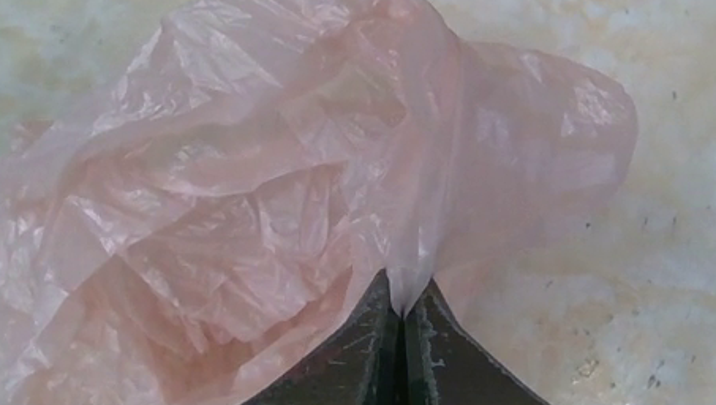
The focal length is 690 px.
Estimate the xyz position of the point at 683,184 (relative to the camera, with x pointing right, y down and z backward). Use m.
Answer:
(0.133, -0.007, -0.268)

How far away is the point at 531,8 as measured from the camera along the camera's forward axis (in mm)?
285

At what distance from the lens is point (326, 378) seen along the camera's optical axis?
3.45 inches

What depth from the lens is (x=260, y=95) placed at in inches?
7.86

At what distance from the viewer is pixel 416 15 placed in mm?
184

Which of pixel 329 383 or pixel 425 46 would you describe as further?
pixel 425 46

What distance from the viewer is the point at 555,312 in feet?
0.89

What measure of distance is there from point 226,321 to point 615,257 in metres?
0.16

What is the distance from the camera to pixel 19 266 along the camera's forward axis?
0.22 m

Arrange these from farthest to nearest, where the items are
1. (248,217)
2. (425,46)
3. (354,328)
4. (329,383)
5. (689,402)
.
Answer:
(689,402)
(248,217)
(425,46)
(354,328)
(329,383)

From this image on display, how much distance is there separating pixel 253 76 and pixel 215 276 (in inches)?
2.33

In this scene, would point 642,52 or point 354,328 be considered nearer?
point 354,328

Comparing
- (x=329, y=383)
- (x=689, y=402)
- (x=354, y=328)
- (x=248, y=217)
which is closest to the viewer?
(x=329, y=383)

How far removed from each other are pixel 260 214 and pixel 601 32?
0.558ft

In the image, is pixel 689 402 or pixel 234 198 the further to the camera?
pixel 689 402

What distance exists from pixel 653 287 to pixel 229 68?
0.18 m

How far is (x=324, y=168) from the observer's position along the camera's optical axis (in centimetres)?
19.3

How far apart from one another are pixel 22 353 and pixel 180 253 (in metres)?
0.06

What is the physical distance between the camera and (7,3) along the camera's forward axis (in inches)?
12.77

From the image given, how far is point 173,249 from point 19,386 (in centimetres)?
6.5

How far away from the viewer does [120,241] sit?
20.8 cm

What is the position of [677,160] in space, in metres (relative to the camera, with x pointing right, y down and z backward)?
(0.131, -0.017, -0.269)

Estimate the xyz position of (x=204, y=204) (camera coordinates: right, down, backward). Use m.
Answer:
(-0.044, 0.001, -0.204)
